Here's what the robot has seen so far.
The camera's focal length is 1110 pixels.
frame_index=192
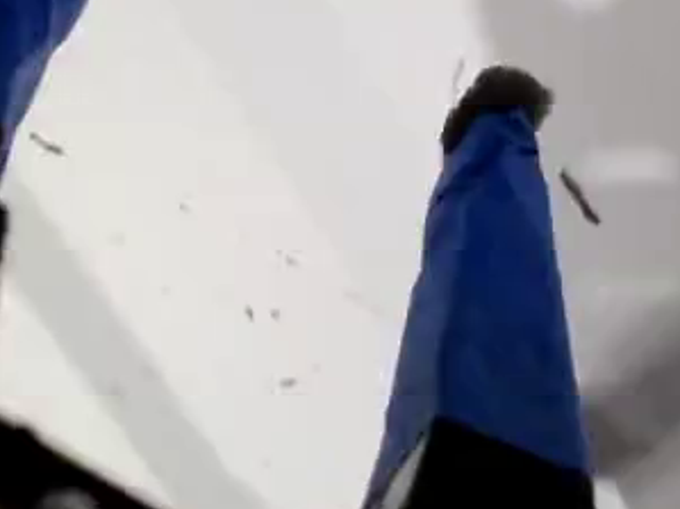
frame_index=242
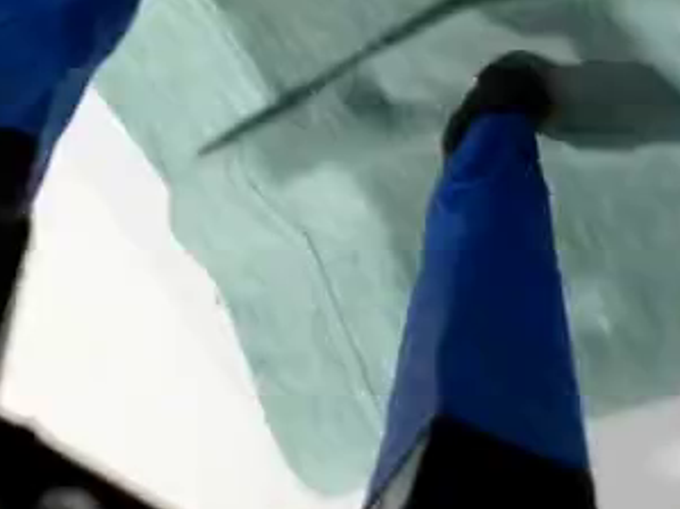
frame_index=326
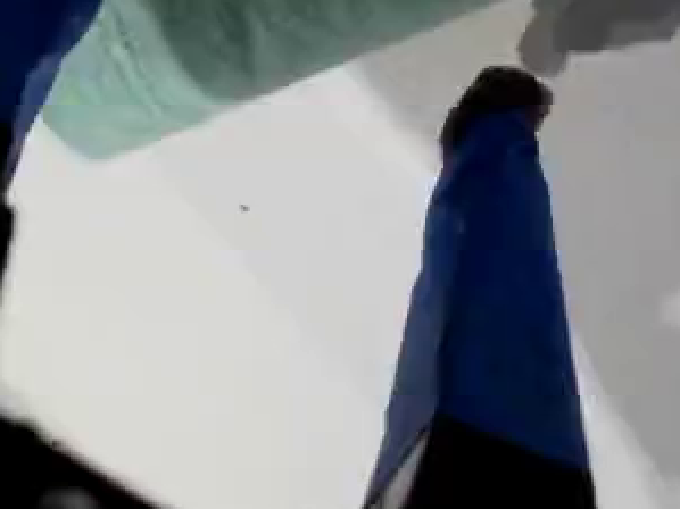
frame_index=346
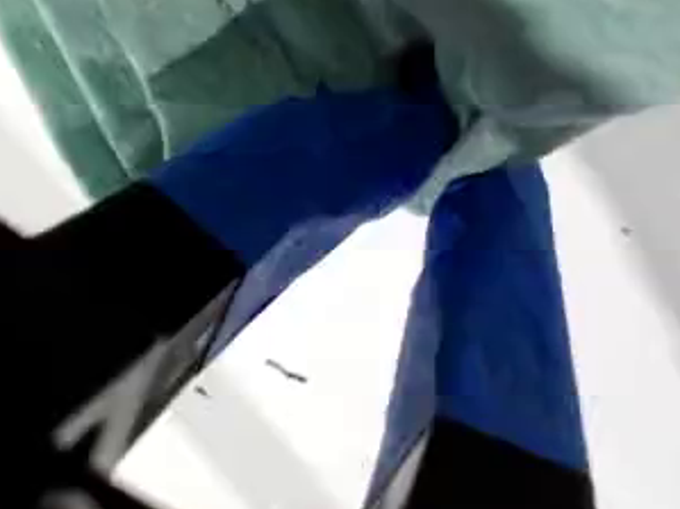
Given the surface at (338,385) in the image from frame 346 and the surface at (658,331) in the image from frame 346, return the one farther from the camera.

surface at (338,385) in the image from frame 346

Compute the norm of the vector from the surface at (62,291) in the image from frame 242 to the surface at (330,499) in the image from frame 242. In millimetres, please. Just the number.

67

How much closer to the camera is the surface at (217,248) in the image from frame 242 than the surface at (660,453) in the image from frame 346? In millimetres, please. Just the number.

35

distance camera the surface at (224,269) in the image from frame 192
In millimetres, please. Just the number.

324

